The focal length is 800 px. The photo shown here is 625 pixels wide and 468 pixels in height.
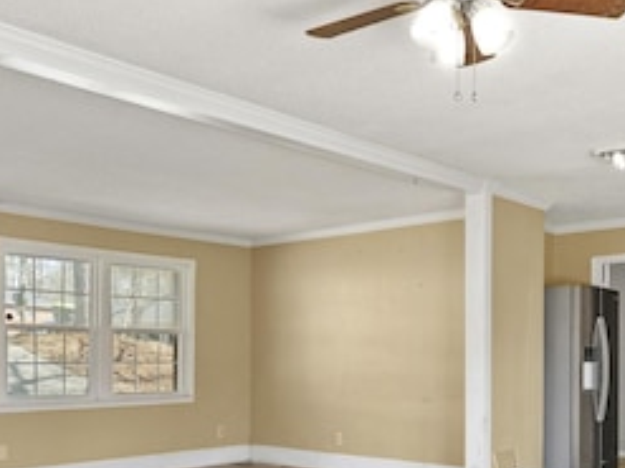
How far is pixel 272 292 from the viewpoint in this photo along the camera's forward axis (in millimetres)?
8842

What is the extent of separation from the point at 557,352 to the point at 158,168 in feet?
11.8

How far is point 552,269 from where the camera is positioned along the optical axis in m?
7.90

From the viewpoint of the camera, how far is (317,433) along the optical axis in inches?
320

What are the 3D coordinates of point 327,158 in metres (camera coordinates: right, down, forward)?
(0.11, -0.44, 5.01)

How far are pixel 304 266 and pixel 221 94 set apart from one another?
14.6 ft

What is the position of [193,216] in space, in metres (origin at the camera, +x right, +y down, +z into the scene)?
(-1.08, -0.13, 7.67)

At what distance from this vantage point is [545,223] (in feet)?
24.0

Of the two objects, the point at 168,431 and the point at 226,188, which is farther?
the point at 168,431

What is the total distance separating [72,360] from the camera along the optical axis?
7516 mm

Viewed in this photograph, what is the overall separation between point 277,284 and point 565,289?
326cm

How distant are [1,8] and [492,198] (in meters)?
3.75

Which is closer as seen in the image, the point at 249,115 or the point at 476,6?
the point at 476,6

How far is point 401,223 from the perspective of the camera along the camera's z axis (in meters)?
7.71

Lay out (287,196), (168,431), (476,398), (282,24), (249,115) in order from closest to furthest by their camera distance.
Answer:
(282,24) → (249,115) → (476,398) → (287,196) → (168,431)

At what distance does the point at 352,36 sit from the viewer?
3401mm

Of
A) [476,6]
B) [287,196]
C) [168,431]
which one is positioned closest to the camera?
[476,6]

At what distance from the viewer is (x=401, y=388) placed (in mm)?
7503

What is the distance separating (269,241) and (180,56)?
5237 millimetres

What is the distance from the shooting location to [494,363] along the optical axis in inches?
229

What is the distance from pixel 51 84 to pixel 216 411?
16.8 feet

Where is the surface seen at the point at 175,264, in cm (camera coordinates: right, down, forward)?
(-137, 34, 837)

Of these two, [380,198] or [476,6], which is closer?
[476,6]
